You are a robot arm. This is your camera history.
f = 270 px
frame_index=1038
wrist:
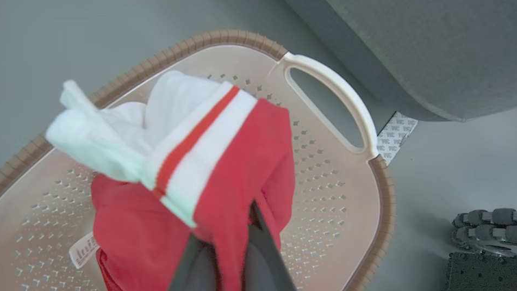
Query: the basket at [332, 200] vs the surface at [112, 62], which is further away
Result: the surface at [112, 62]
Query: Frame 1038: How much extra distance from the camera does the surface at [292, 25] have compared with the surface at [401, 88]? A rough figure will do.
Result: roughly 0.10 metres
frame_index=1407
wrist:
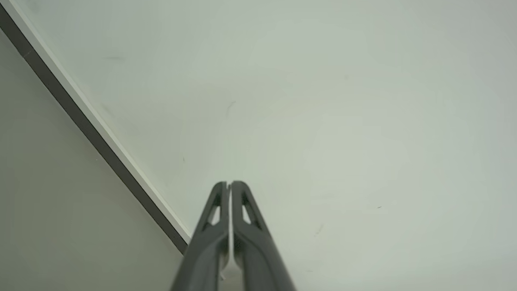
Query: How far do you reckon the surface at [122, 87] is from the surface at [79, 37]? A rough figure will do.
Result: roughly 0.13 metres
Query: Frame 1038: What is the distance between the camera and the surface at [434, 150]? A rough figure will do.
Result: roughly 0.47 metres
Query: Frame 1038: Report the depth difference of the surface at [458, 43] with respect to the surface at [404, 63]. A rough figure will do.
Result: roughly -0.04 metres
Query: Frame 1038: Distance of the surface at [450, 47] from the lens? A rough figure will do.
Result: roughly 0.26 metres
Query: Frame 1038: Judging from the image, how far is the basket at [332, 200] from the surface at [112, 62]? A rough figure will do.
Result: roughly 0.33 metres
